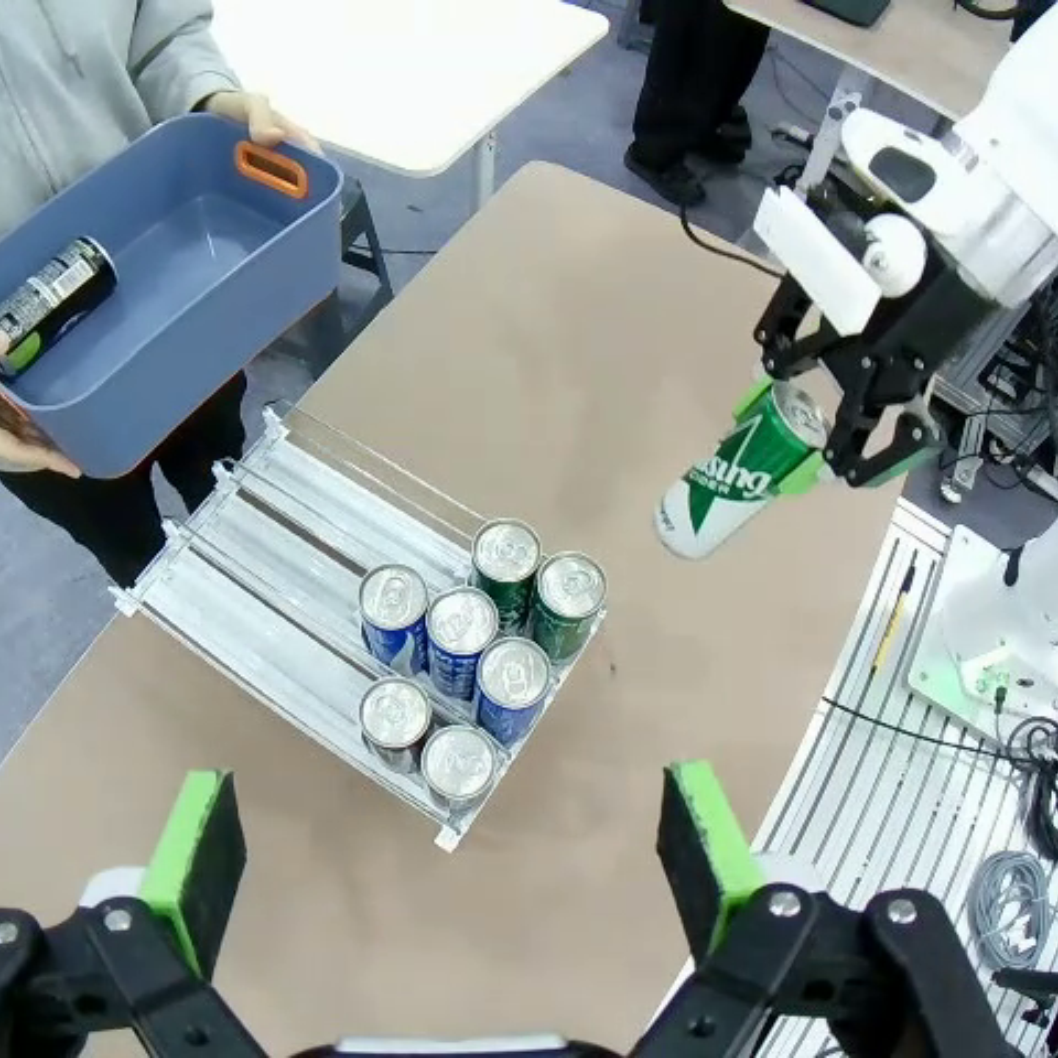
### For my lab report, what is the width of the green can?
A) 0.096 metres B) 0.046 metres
B)

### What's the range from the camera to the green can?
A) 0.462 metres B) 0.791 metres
A)

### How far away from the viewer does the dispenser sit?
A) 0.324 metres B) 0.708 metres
B)

